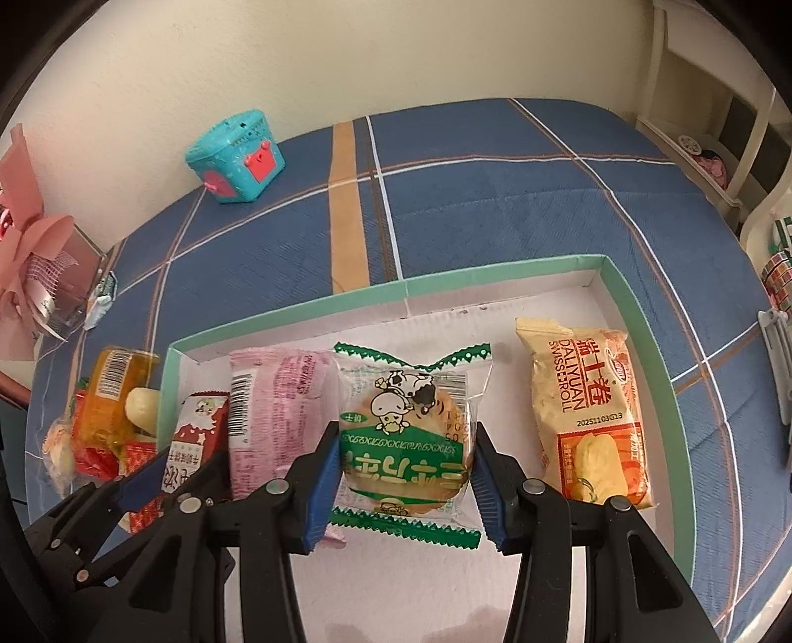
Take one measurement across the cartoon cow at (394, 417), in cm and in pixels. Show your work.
Physical size ≈ 1.5 cm
Opposite edges: (387, 391), (398, 432)
Size in the image = √((398 − 387)² + (432 − 391)²) = 42 px
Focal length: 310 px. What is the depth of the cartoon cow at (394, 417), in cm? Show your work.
Depth = focal length × physical size ÷ size in the image = 310 × 1.5 ÷ 42 = 11.1 cm
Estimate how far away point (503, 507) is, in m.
0.069
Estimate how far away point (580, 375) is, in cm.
12.0
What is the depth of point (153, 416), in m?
0.162
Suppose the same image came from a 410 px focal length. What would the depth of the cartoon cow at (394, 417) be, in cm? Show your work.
Depth = focal length × physical size ÷ size in the image = 410 × 1.5 ÷ 42 = 14.6 cm
